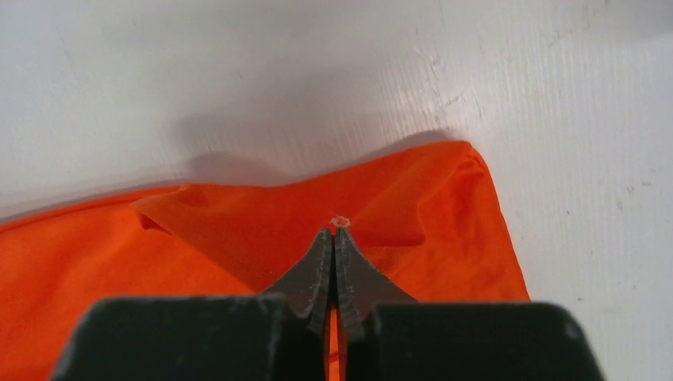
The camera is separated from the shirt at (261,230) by 0.234 m.
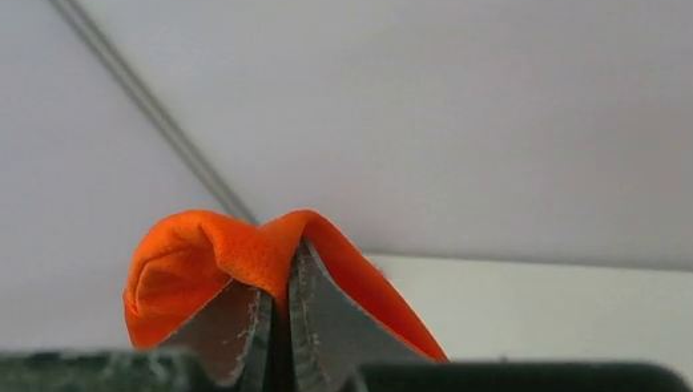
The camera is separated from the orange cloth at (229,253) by 0.111 m.
